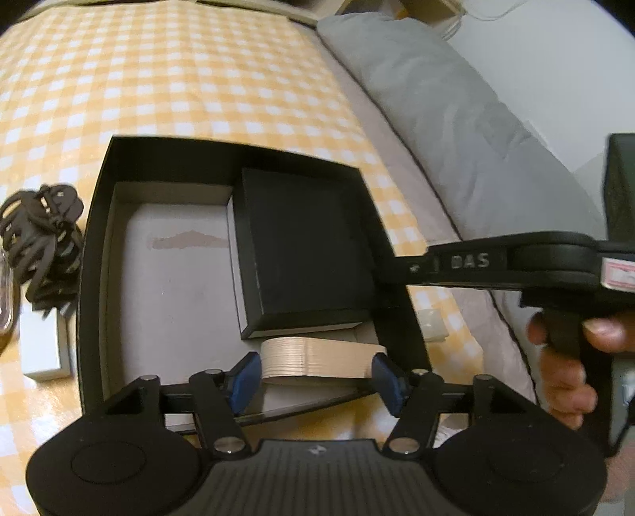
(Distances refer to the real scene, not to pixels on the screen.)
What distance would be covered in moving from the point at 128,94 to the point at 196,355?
293 mm

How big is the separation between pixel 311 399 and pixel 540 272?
6.44 inches

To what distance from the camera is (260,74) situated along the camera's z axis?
1.105 ft

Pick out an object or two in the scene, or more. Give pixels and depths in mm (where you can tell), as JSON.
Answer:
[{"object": "white block", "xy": [41, 341]}, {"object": "beige wooden block", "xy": [321, 357], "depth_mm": 154}, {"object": "open black box", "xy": [95, 254], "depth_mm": 132}, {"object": "smaller black box", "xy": [301, 246], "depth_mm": 194}, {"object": "grey pillow", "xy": [456, 119], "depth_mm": 397}]

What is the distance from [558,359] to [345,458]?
0.133 meters

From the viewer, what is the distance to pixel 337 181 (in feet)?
0.778

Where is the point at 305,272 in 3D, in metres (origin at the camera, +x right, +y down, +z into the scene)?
(-0.008, -0.011, 0.186)

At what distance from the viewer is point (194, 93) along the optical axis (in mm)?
267

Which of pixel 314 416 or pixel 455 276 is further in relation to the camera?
pixel 314 416

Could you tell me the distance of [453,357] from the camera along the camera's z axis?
29.4 centimetres

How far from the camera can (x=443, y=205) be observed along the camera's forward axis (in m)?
0.440

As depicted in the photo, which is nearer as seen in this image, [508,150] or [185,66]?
[185,66]

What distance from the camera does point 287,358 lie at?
151mm

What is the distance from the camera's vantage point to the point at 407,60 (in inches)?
16.60

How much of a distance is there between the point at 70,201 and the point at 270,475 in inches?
7.31

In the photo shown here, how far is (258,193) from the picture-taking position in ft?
0.643

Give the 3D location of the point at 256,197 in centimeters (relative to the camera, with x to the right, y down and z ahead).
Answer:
(-4.2, -6.3, 19.3)
